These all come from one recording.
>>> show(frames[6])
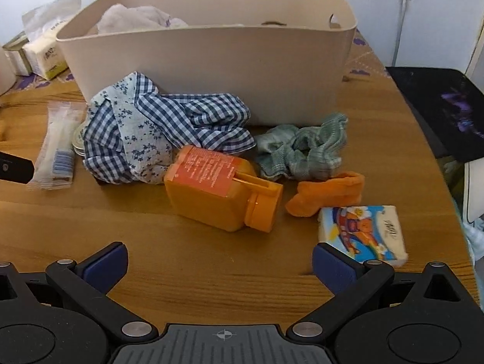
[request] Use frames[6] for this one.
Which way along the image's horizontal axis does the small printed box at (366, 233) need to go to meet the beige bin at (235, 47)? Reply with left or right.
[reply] left
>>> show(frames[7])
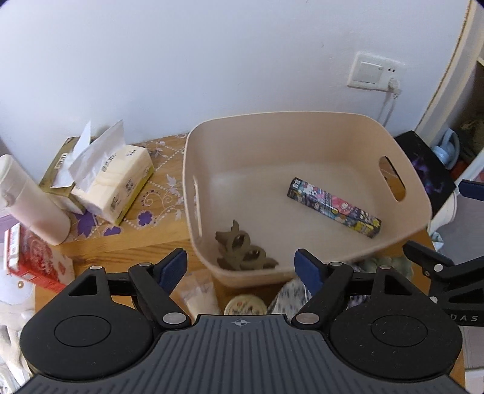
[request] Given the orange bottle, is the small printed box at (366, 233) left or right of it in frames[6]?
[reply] right
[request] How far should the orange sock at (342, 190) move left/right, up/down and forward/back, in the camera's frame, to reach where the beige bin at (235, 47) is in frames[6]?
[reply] 76 mm left, 108 mm up and 13 mm forward
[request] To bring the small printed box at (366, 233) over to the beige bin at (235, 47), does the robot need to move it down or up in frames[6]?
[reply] up
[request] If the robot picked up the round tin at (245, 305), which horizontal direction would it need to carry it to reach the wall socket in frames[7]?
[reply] right
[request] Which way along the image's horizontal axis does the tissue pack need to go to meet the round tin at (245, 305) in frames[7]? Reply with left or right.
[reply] right
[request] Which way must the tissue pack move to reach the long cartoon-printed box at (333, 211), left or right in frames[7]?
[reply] right
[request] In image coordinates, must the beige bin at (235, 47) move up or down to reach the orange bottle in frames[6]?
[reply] down
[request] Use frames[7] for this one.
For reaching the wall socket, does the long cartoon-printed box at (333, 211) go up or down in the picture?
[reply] up
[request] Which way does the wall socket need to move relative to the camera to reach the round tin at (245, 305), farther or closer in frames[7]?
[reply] closer
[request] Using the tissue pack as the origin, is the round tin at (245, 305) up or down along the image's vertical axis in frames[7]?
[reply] down
